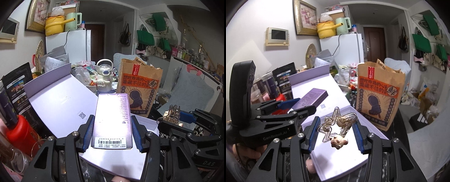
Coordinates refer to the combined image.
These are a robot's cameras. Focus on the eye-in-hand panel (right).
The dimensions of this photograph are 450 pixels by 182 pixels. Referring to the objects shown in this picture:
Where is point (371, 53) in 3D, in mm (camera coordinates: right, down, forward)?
(1513, -1783, 3150)

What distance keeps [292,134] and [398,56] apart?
281.5 cm

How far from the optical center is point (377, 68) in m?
0.216

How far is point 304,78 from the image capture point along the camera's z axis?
41.4 cm

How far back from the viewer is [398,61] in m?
0.545

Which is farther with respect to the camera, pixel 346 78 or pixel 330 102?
pixel 346 78

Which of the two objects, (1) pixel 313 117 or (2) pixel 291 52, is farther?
(2) pixel 291 52

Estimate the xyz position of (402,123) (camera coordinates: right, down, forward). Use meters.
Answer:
(0.296, 0.124, 0.290)

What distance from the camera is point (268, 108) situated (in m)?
0.130

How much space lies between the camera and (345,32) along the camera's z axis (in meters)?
0.805

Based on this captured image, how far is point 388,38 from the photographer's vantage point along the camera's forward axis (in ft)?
7.336

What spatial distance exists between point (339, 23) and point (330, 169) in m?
1.216

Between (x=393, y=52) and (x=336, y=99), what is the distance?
3031 mm

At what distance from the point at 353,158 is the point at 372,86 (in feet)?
0.783

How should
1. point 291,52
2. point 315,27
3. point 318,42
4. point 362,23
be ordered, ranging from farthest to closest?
1. point 362,23
2. point 318,42
3. point 315,27
4. point 291,52

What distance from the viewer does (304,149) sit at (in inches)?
2.38

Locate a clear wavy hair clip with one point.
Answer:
(338,123)

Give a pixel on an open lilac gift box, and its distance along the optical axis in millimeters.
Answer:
(338, 158), 226 millimeters

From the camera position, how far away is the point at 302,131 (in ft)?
1.140
